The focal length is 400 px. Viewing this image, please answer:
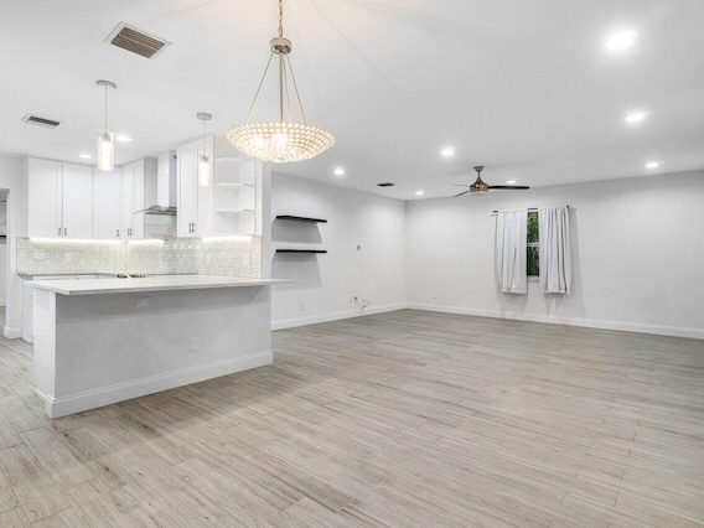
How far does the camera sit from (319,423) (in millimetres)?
2936

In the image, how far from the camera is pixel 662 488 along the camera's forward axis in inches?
86.3

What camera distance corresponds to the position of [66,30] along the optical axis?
242 centimetres

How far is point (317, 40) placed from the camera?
255 centimetres

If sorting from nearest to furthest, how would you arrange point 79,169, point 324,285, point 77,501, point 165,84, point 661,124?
point 77,501
point 165,84
point 661,124
point 79,169
point 324,285

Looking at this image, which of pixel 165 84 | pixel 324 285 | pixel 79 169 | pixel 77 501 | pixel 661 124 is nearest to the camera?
pixel 77 501

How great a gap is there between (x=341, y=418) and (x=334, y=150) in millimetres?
3485

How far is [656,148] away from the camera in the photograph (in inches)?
201

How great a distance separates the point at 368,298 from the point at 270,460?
6404 millimetres

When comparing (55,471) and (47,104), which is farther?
(47,104)

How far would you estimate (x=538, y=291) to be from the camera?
26.0 feet

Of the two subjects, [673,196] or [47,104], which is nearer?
[47,104]

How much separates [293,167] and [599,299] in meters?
5.85

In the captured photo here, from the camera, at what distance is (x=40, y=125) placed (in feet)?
13.7

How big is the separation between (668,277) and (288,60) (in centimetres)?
694

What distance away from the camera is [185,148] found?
4922 mm

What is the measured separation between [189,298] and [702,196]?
756 cm

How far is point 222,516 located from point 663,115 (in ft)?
16.3

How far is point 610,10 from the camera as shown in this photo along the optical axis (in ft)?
7.51

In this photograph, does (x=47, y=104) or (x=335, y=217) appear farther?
(x=335, y=217)

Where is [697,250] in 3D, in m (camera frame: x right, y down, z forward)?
(5.36, -0.20, 6.38)

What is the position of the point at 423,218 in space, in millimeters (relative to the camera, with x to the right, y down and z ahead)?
(1683, -1077, 9494)

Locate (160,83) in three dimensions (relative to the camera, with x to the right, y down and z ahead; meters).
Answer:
(-1.56, -1.47, 3.17)
